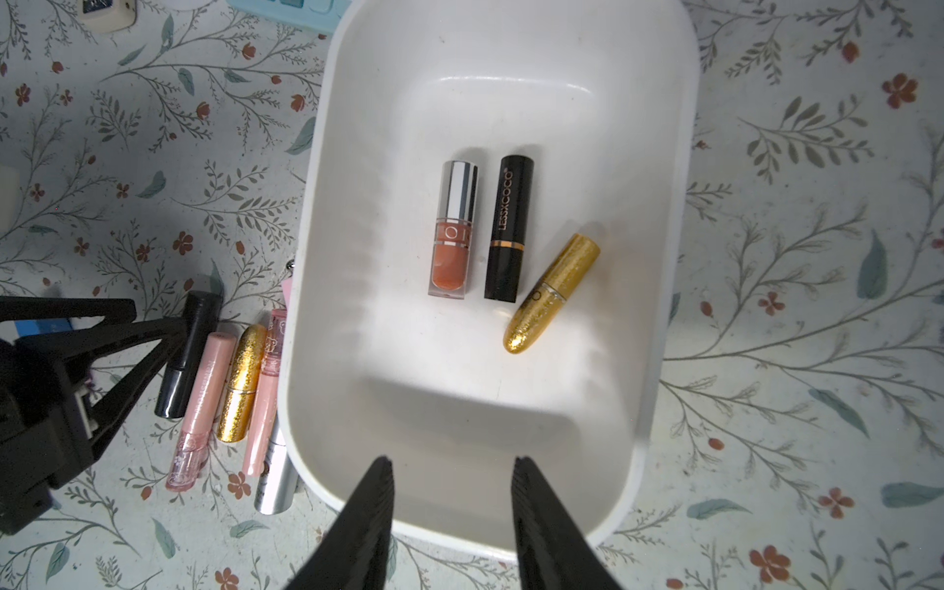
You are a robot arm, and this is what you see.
1. I need to center on the gold glitter lipstick at [244, 371]. Shift left or right?
(A) left (B) right
A
2. What's the approach-axis offset to the gold glitter lipstick at [244, 371] from the fingertips?
(A) 9.4 inches (B) 4.5 inches (C) 2.1 inches (D) 1.0 inches
B
